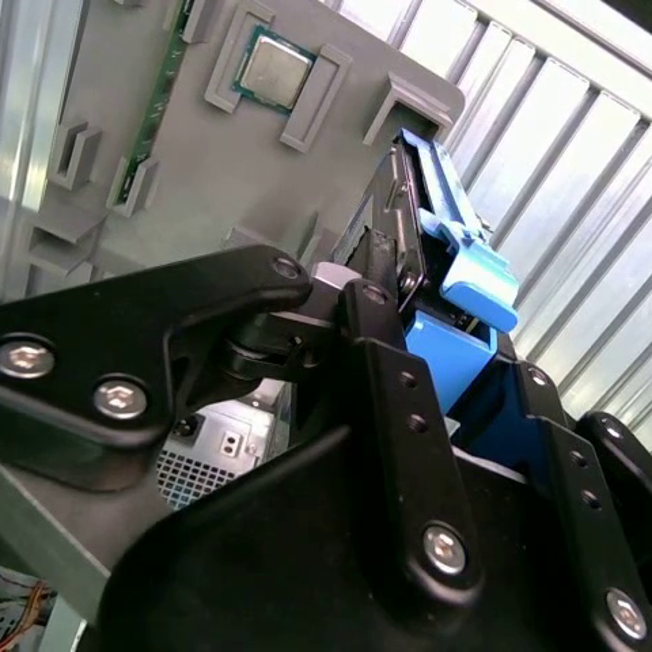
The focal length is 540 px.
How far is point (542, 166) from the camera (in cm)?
34.6
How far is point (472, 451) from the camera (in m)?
0.120
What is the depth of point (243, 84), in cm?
30.1
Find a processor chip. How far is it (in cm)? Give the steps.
Location: (273, 71)
Opposite edges: (260, 100), (286, 41)
Size in pixels = √((286 − 260)² + (100 − 41)²) = 64 px
Actual size ≈ 3.5 cm
Distance from the camera = focal length × actual size / size in pixels = 540 × 3.5 / 64 = 29.5 cm
